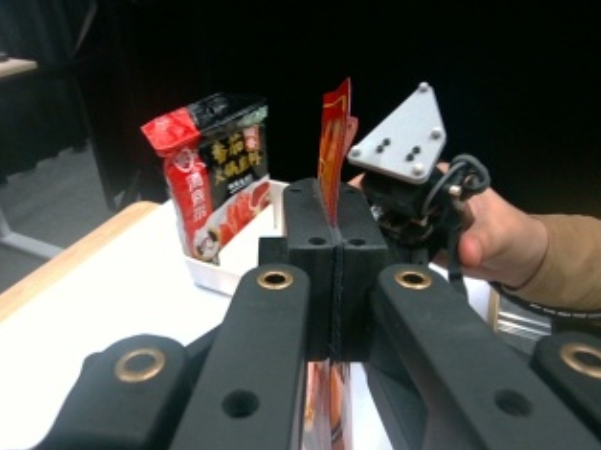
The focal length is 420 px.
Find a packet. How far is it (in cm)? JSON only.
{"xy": [207, 136], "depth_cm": 44.5}
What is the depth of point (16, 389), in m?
0.402
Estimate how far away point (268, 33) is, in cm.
110.9
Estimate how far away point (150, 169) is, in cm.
165.4
